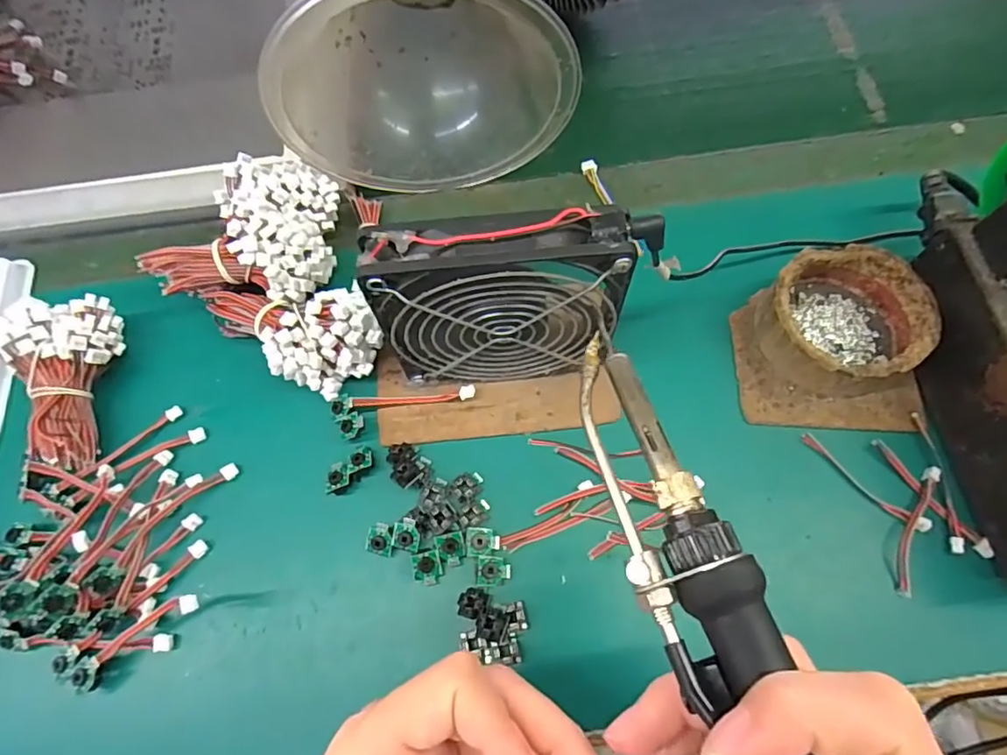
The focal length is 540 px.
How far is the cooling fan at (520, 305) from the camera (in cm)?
28.1
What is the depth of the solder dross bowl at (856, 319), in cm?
31.9
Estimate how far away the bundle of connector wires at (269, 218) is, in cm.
35.4
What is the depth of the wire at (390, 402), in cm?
32.7
